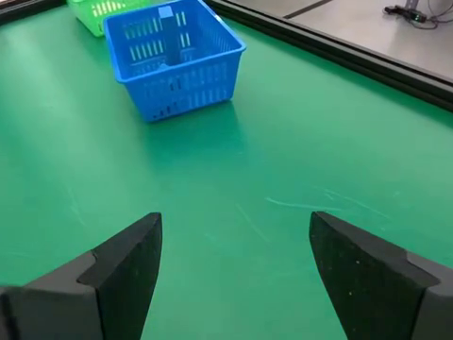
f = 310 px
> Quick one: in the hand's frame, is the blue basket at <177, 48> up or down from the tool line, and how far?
It's 6.5 cm up in the gripper's frame.
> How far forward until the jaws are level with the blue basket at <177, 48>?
I'd say 26.6 cm.
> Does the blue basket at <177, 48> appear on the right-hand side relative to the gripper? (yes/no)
No
